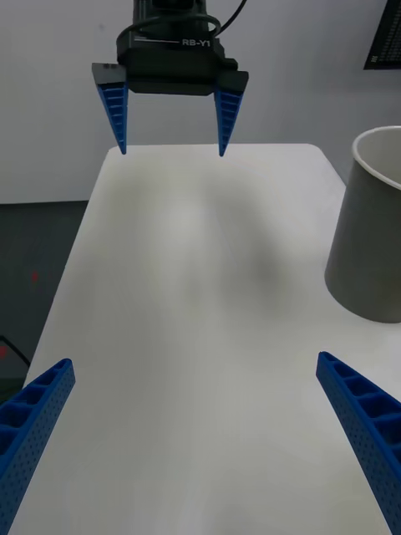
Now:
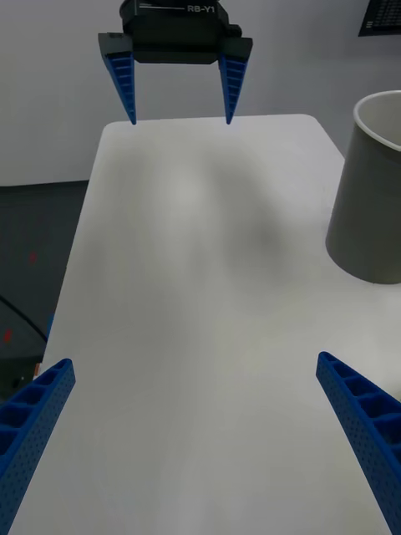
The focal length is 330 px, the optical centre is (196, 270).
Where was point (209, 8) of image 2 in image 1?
[204, 42]
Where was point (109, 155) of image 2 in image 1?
[108, 181]
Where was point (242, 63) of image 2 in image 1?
[237, 96]
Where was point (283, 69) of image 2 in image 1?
[285, 100]
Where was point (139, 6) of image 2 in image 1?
[133, 39]
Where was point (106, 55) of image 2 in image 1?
[99, 85]
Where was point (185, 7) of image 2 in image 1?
[179, 41]
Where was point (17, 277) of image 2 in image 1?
[13, 297]
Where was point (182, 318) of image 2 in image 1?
[172, 353]
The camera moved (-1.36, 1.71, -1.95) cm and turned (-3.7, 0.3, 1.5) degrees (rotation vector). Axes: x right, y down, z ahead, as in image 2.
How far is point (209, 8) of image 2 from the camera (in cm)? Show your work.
Same point in image 1: (204, 42)
Lens distortion: too large to triangulate
Estimated depth ≈ 35.0 cm
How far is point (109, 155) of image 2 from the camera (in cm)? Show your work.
Same point in image 1: (108, 181)
Lens distortion: small
Without the rotation = (108, 181) rotated by (3.7, -0.3, -1.5) degrees = (102, 160)
Shift in x = 102 - 109 = -7 px, too small to triangulate
Estimated depth ≈ 79.5 cm
